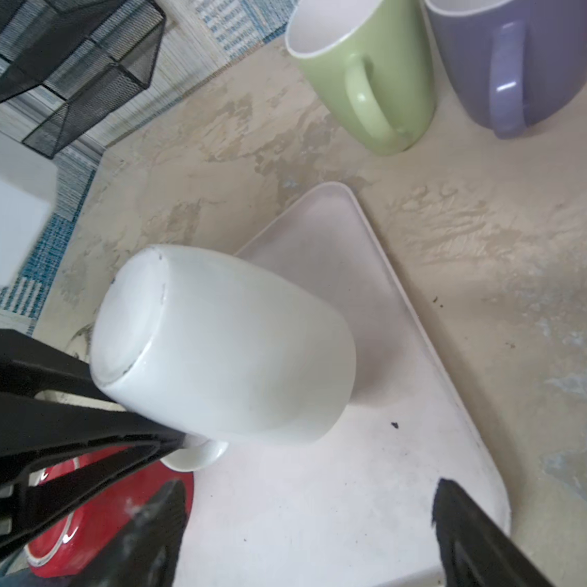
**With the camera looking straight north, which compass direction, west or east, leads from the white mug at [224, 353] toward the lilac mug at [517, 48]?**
east

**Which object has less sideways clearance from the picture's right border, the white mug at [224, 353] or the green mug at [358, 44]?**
the green mug

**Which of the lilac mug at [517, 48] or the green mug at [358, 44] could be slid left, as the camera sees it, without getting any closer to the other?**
the green mug

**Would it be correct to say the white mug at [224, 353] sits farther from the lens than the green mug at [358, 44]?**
no

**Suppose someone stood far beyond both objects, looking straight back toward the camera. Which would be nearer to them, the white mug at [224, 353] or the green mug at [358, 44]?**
the green mug

